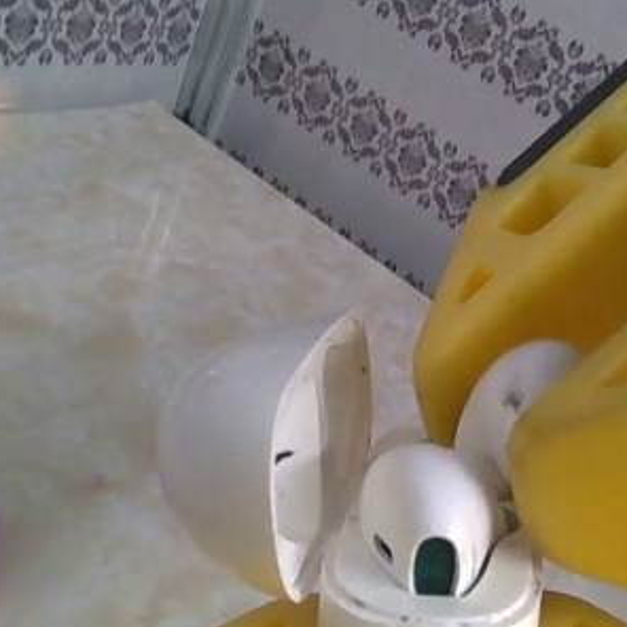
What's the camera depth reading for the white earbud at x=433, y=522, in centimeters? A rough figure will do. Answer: Roughly 7 cm from the viewpoint.
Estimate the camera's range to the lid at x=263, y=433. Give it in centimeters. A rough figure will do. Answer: 7 cm from the camera.
